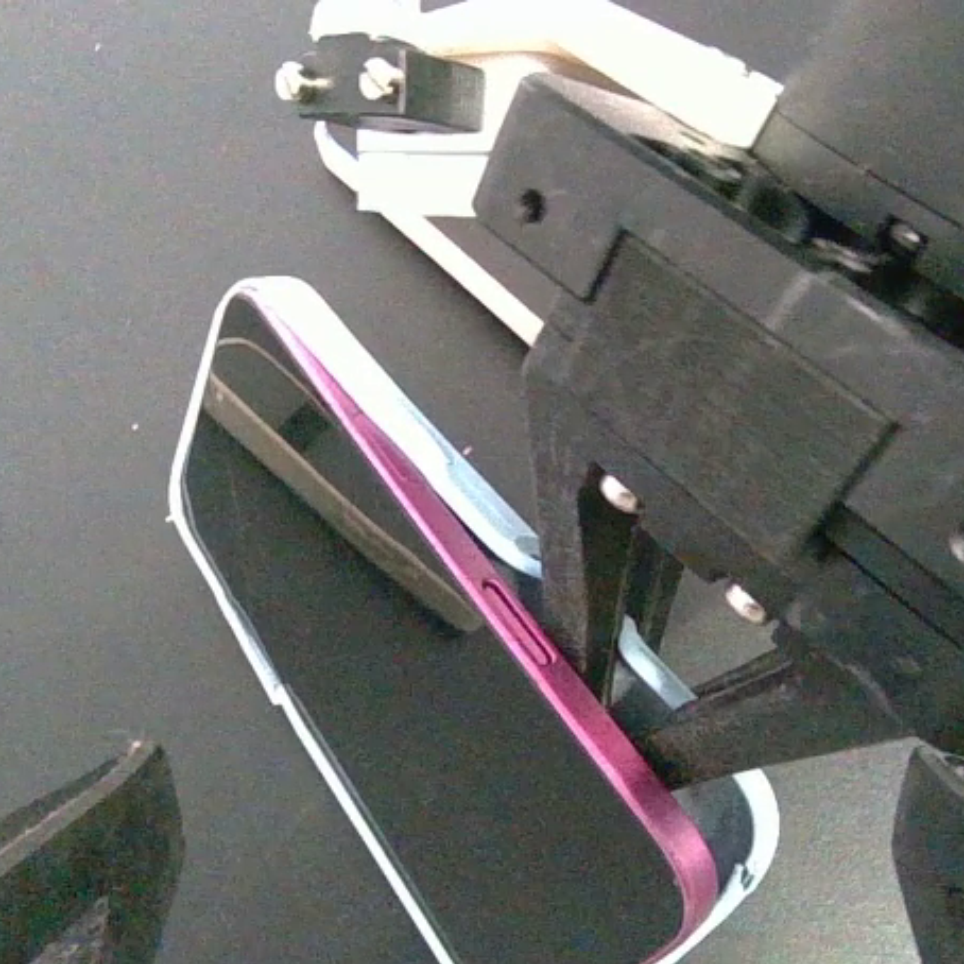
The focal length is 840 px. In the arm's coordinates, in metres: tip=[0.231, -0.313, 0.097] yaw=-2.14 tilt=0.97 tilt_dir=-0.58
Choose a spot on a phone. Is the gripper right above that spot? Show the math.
Phone: at (551, 871)
Where the gripper would land: (533, 859)
Error right in the image ~ 0.002 m
Error up in the image ~ -0.002 m
Image right, in the arm's axes = (cos(yaw), sin(yaw)) = (cos(-2.14), sin(-2.14)) = (-0.539, -0.842)
Image up, in the arm's axes = (-sin(yaw), cos(yaw)) = (0.842, -0.539)
Move = error right * image right + error up * image up = 0.002 * (-0.539, -0.842) + (-0.002) * (0.842, -0.539) = (-0.003, -0.001) m
Goal = tip + move = (0.231, -0.313) + (-0.003, -0.001) = (0.228, -0.314) m
Distance to move = sqrt((-0.003)**2 + (-0.001)**2) = 0.003 m
Lined up (within 0.02 m)? 0.003 < 0.02, so yes
